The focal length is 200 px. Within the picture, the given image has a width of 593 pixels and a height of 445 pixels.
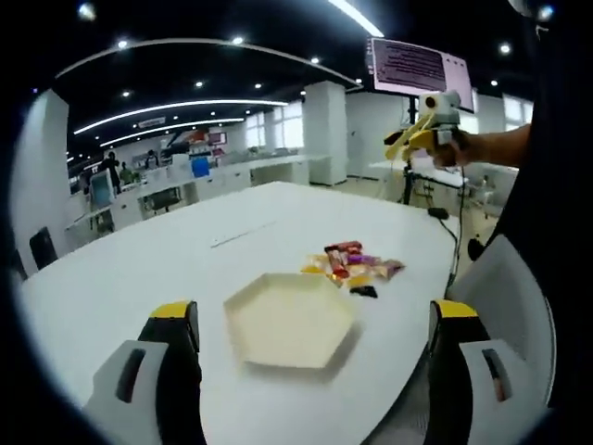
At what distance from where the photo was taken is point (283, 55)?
2.549m

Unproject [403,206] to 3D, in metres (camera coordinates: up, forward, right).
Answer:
(0.068, 0.830, 0.433)

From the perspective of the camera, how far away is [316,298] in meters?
0.344

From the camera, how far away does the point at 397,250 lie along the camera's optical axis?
1.610 ft

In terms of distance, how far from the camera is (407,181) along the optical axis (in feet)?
3.108

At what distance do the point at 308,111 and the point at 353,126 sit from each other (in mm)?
1271

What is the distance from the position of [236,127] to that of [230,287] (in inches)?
266.29

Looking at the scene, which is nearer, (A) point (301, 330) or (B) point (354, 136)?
(A) point (301, 330)

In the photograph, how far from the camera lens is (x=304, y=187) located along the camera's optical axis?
4.000ft

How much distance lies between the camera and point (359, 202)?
89.3cm

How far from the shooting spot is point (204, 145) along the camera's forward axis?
4.954m

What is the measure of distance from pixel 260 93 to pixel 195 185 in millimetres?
4184

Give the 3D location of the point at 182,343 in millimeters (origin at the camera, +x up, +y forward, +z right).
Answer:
(-56, 62, -58)

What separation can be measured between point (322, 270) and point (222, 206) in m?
0.715

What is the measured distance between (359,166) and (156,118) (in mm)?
6360

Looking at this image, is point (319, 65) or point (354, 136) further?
point (354, 136)

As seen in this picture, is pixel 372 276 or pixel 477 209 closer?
pixel 372 276

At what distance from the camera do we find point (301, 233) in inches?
24.41

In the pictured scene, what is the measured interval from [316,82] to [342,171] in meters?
2.395

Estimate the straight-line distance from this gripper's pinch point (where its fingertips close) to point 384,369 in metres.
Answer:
0.202

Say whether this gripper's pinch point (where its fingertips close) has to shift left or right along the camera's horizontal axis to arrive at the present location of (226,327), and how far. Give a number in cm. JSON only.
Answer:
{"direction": "left", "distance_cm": 12.0}

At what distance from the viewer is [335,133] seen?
4286 mm

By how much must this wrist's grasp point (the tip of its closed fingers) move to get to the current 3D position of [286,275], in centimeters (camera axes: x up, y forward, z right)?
(-5.7, 24.9, -4.2)

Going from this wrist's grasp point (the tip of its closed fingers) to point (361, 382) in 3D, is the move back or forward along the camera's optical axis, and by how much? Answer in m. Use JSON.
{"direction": "forward", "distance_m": 0.061}

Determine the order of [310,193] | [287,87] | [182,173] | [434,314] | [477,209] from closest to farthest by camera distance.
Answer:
[434,314] < [310,193] < [182,173] < [477,209] < [287,87]

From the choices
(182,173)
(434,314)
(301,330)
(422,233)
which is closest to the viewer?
(434,314)

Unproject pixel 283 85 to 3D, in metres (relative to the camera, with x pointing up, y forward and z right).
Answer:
(3.670, 4.385, -0.716)
